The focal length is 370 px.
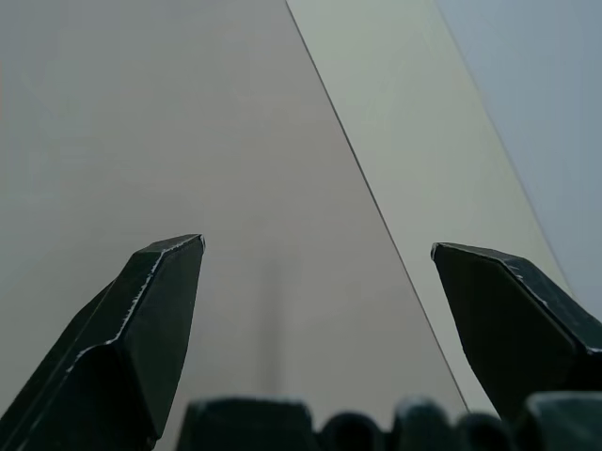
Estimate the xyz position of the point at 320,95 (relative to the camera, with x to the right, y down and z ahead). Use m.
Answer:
(0.019, -0.102, 0.292)

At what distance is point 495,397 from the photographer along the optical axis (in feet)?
0.24

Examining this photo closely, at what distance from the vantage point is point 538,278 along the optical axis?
0.07 m

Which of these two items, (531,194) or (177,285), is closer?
(177,285)

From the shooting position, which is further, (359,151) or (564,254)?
(564,254)

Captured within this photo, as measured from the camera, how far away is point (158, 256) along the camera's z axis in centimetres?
7.4

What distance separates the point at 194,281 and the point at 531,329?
0.07 metres

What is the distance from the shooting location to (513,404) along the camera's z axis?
69mm

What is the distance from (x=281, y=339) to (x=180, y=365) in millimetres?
117

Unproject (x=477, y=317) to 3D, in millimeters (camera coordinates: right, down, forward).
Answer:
(39, 20, 80)

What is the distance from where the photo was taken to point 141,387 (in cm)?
6.0

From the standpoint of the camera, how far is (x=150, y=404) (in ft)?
0.21

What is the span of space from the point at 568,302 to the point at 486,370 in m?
0.02

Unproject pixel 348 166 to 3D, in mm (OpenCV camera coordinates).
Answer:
(40, -44, 282)

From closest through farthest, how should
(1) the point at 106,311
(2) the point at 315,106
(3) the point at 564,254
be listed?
(1) the point at 106,311 < (2) the point at 315,106 < (3) the point at 564,254

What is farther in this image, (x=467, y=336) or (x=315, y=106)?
(x=315, y=106)

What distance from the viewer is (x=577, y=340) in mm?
57

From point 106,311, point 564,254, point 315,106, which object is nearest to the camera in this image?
point 106,311

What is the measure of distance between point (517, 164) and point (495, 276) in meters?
0.57

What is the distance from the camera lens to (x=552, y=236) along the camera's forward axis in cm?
55.9

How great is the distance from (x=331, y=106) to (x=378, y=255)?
0.12 meters

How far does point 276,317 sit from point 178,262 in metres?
0.12

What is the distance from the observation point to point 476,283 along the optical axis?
0.263 ft
